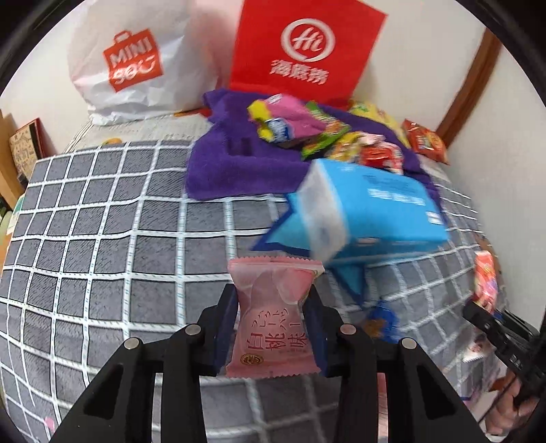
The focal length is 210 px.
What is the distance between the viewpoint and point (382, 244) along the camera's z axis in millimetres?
148

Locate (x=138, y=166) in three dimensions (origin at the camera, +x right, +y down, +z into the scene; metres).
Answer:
(-0.148, -0.079, 0.193)

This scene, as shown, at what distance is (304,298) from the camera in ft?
0.342

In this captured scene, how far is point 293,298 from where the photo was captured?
103 millimetres

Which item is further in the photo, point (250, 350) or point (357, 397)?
point (250, 350)

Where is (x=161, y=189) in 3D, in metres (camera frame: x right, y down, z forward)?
(-0.107, -0.047, 0.185)

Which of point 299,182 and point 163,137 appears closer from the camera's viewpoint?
point 299,182

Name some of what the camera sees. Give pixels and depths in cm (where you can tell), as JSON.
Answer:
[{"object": "white Miniso bag", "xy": [137, 65]}, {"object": "red paper bag", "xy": [304, 51]}, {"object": "purple towel", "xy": [232, 167], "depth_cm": 17.9}, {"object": "pink peach-flavour snack packet", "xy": [273, 327], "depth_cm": 9.7}, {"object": "grey checked bedspread", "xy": [102, 239], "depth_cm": 14.6}]

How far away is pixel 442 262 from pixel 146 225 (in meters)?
0.362

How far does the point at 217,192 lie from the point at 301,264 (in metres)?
0.120

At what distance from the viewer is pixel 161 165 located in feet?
0.660

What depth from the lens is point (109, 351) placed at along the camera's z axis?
3.96 inches

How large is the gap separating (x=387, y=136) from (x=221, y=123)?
13.07 inches

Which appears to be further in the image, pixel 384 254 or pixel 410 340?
pixel 384 254

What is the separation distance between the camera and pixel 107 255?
0.140 metres

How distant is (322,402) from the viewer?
0.114 metres

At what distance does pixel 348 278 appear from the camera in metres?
0.180

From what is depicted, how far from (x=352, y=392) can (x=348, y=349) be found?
0.023 meters
